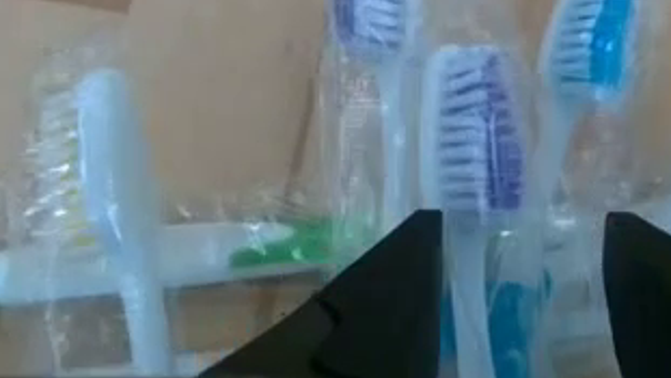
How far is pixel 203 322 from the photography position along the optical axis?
144mm

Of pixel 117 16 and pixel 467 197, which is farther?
pixel 117 16

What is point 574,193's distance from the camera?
0.147 meters

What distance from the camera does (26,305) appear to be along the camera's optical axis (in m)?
0.146

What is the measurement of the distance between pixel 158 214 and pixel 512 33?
8.6 cm

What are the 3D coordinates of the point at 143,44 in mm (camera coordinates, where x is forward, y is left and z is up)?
(158, 41, 32)

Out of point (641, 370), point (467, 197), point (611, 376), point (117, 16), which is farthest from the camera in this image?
point (117, 16)

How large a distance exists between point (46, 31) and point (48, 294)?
0.184 feet

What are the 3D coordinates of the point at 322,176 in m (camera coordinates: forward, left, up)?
(0.151, 0.002, 0.003)

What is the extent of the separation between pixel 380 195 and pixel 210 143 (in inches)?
1.56

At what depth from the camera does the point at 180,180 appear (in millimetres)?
151

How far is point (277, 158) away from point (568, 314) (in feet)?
0.223

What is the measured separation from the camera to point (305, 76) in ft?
0.510

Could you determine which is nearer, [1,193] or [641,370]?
[641,370]

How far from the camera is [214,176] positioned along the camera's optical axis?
0.497 feet

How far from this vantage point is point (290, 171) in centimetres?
15.1

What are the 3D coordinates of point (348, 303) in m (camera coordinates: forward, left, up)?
(0.076, -0.002, -0.012)

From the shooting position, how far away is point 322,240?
0.143 metres

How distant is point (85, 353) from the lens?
144 millimetres

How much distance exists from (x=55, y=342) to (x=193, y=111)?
0.167 feet

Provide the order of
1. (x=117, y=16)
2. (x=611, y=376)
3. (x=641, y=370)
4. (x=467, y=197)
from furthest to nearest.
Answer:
(x=117, y=16)
(x=611, y=376)
(x=467, y=197)
(x=641, y=370)

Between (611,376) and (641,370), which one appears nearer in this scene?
(641,370)

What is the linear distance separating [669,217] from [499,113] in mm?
52
